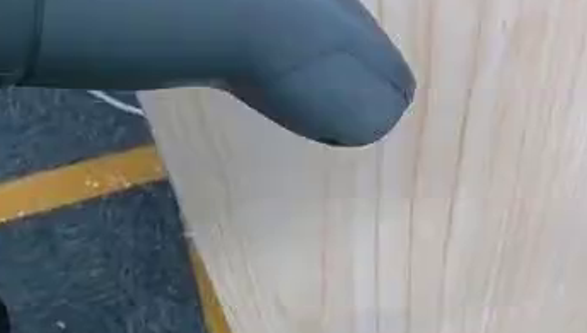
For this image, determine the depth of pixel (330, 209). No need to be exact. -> Close to 23 cm.
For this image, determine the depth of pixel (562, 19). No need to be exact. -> Close to 19 cm.
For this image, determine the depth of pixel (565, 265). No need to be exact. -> Close to 30 cm.
